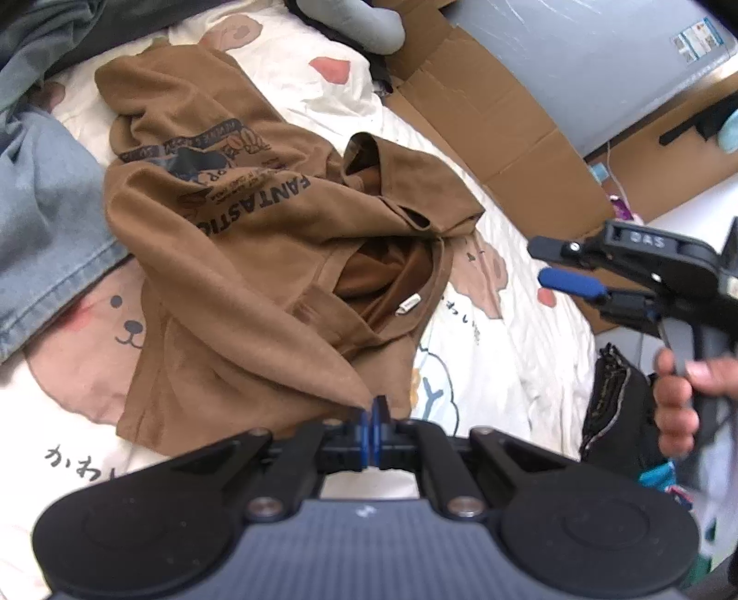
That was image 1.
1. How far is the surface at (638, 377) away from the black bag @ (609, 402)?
4.1 inches.
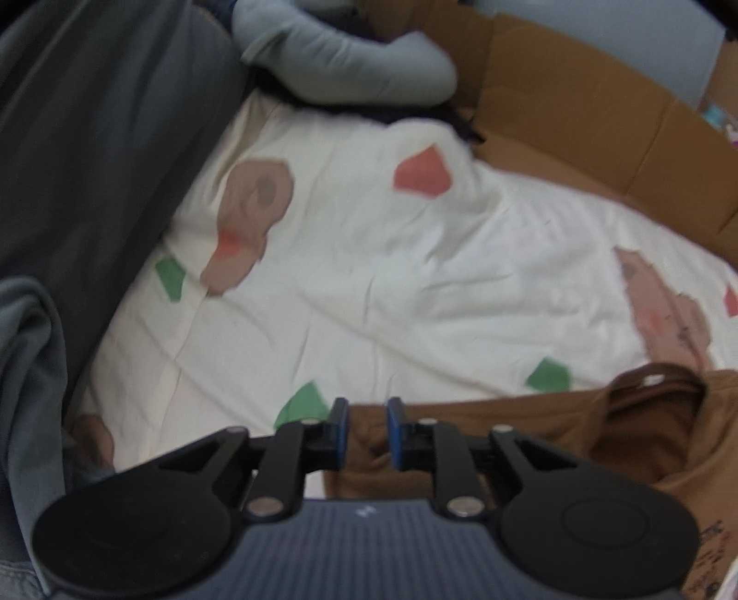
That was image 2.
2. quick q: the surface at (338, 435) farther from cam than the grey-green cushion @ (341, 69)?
No.
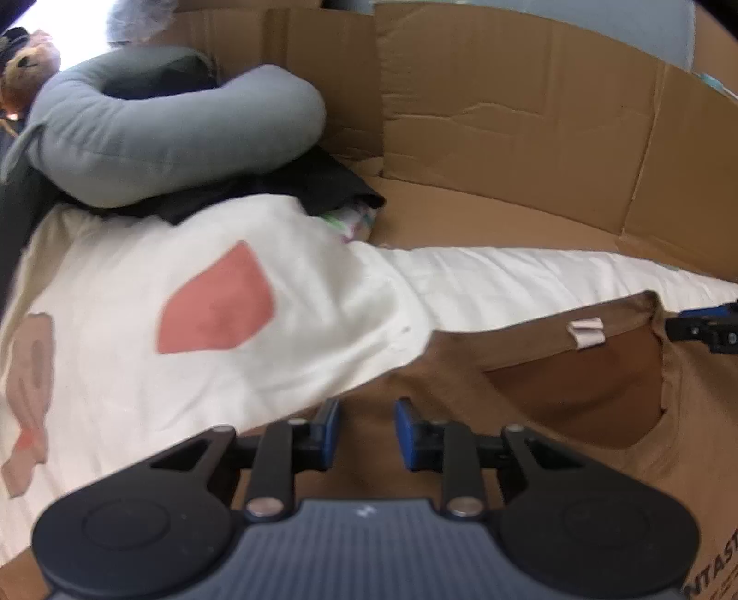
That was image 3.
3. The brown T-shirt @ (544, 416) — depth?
6.5 inches.
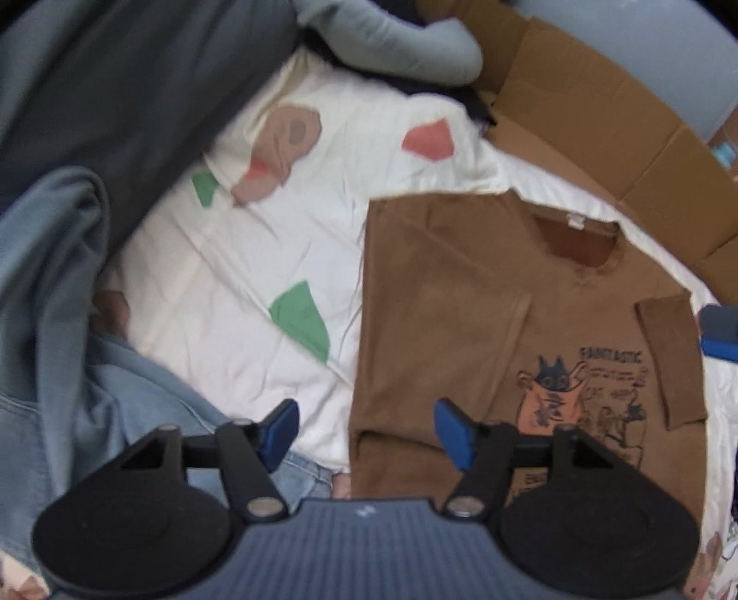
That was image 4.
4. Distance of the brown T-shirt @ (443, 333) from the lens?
12.6 inches.
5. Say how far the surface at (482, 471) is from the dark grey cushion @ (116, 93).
15.4 inches.
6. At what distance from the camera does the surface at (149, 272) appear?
12.5 inches.
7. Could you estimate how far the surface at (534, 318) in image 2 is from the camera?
11.5 inches.
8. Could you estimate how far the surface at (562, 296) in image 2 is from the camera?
12.0 inches.
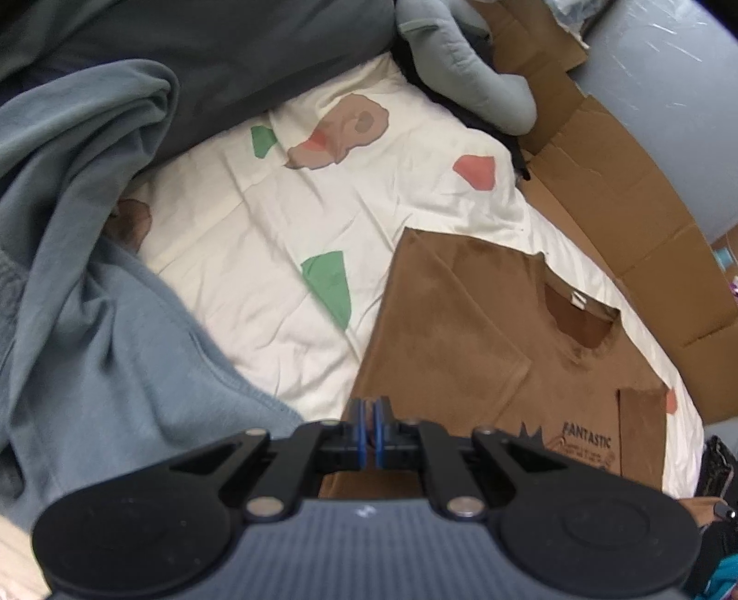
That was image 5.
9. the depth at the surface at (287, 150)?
13.9 inches.
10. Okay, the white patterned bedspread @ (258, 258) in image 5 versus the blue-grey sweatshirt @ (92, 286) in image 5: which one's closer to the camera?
The blue-grey sweatshirt.
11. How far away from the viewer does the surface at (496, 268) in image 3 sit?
9.4 inches.
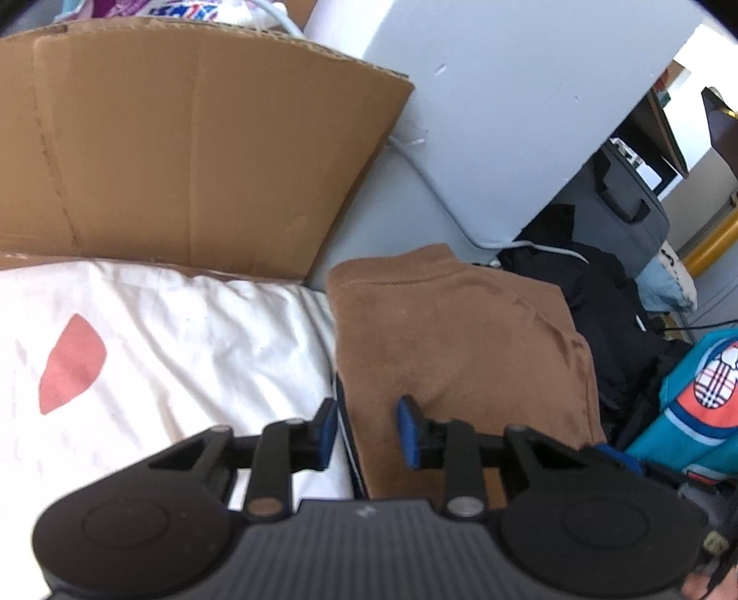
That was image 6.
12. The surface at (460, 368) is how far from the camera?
7.7 inches.
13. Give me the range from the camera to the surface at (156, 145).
6.7 inches.
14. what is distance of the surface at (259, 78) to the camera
5.8 inches.
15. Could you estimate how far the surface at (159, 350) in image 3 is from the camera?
6.3 inches.
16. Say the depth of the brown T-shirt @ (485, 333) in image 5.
13.6 inches.
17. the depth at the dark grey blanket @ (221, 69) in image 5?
10.3 inches.
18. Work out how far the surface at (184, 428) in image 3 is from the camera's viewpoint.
5.9 inches.
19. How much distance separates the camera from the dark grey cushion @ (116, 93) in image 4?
8.0 inches.
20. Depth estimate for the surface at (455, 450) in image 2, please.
3.2 inches.
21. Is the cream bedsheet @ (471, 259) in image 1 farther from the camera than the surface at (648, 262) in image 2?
Yes.
